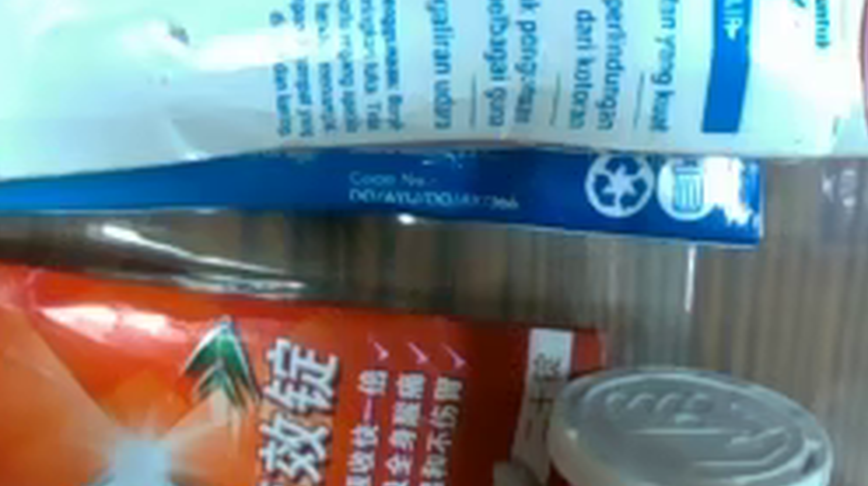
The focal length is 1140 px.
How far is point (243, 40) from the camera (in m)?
0.093
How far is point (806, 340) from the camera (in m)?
0.186
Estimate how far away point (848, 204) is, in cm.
18.2
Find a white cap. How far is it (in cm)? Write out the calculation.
Pixel: (684, 449)
Opposite edges: (550, 430), (831, 470)
Apparent size = √((831 - 550)² + (470 - 430)²) = 284 px
Actual size ≈ 3.4 cm
Depth = focal length × actual size / apparent size = 1140 × 3.4 / 284 = 13.6 cm
